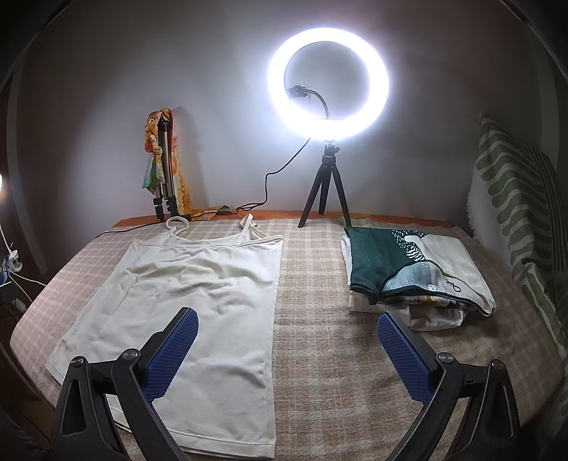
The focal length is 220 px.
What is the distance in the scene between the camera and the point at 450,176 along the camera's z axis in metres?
0.510

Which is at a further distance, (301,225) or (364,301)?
(301,225)

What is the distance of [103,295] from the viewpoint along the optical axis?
284mm

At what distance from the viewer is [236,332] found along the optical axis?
24.4 centimetres

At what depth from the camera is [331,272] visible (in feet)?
1.139

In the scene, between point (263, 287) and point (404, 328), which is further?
point (263, 287)

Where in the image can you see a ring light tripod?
(325, 195)

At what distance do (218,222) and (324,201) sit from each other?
0.280 metres

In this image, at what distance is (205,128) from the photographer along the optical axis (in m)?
0.503

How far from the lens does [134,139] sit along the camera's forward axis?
1.678ft

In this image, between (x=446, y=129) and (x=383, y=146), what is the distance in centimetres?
23.1

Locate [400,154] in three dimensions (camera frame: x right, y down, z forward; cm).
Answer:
(32.5, -25.3, 51.4)

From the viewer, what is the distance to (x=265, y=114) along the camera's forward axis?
18.92 inches

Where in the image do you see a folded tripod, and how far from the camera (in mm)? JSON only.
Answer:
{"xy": [165, 192], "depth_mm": 549}

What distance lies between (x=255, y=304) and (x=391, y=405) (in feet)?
0.703

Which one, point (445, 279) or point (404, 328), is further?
point (445, 279)

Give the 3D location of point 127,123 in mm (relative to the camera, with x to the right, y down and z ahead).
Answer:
(-512, -390, 481)

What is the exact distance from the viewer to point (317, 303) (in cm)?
29.1

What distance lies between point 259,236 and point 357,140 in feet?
1.201
